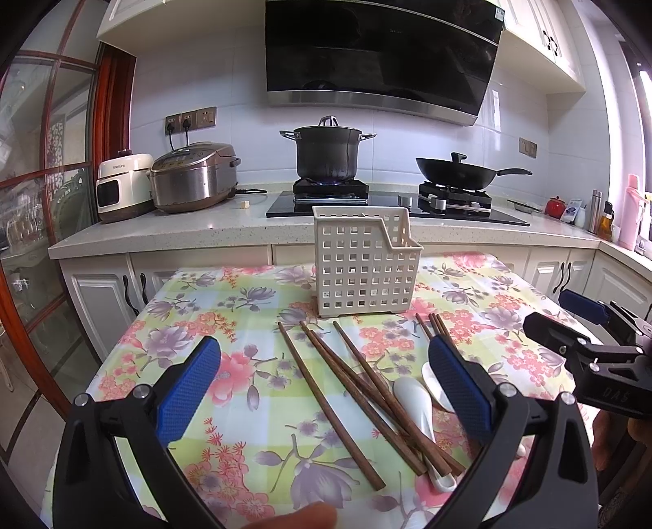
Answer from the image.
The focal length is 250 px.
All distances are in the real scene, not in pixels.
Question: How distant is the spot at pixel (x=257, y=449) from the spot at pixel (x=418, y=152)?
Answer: 118.0 cm

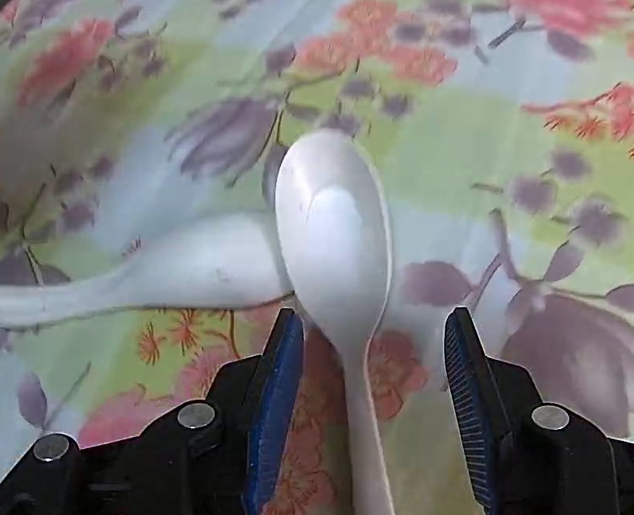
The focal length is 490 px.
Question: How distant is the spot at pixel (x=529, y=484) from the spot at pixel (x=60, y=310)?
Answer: 17.0 cm

